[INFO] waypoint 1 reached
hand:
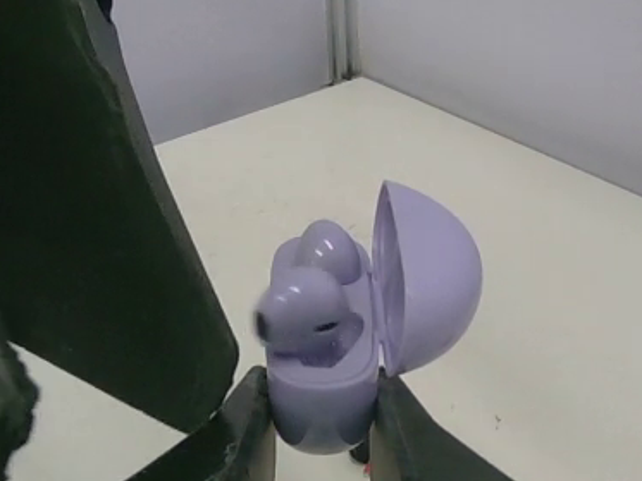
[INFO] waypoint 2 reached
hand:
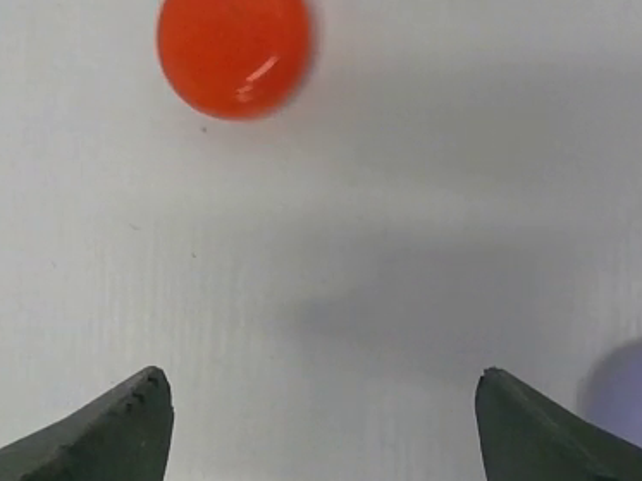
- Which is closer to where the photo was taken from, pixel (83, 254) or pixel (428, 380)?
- Pixel (428, 380), by the look of it.
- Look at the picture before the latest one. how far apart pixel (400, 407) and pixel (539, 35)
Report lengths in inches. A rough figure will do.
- Looks like 24 in.
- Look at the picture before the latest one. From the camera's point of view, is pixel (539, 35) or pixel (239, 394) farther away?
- The more distant is pixel (539, 35).
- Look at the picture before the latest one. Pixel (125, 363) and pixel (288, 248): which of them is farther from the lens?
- Pixel (288, 248), I'd say.
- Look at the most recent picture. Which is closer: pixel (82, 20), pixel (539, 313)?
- Looks like pixel (539, 313).
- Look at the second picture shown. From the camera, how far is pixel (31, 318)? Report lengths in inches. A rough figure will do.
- 10 in, roughly.
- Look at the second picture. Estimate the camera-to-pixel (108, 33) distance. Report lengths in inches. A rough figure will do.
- 9 in, roughly.
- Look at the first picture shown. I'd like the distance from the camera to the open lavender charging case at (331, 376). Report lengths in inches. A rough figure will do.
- That's 4 in.
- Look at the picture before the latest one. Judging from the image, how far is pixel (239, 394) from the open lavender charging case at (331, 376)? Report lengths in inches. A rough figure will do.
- They're about 1 in apart.
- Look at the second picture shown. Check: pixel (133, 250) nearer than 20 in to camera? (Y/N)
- Y.
